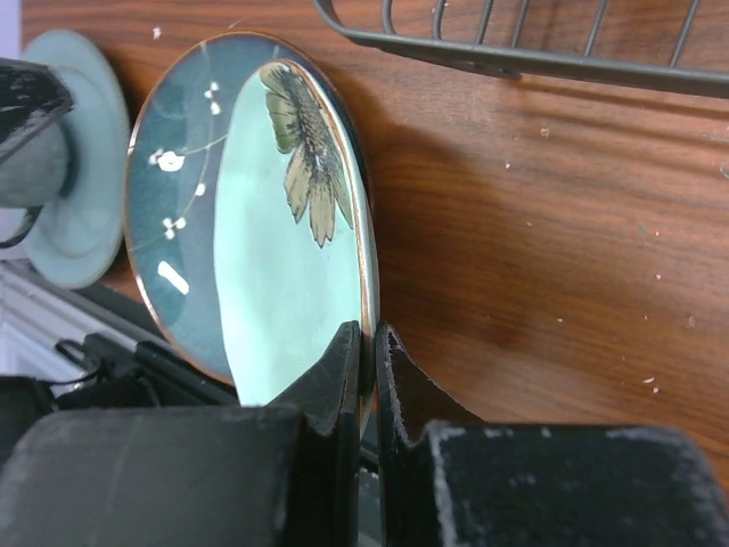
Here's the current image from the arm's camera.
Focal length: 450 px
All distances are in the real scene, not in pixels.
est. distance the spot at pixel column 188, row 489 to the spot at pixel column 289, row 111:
19.1 cm
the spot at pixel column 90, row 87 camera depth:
37.2 cm
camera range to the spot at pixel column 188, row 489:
3.1 cm
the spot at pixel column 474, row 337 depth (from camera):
23.6 cm
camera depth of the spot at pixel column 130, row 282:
39.6 cm
